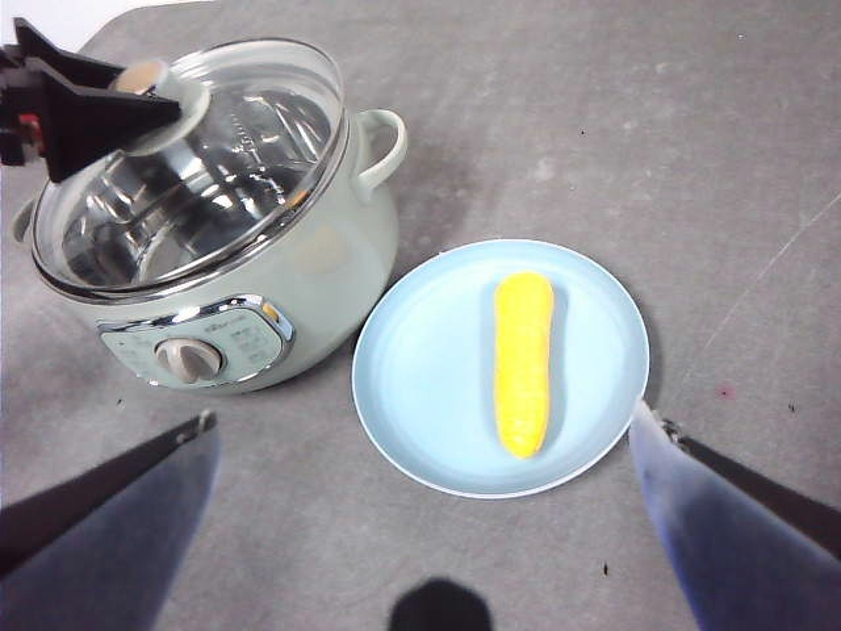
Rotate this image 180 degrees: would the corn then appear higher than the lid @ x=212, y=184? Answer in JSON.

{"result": "yes"}

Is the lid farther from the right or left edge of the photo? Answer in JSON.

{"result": "right"}

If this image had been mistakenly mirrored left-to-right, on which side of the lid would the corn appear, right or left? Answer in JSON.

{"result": "left"}

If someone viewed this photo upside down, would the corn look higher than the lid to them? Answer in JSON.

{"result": "yes"}

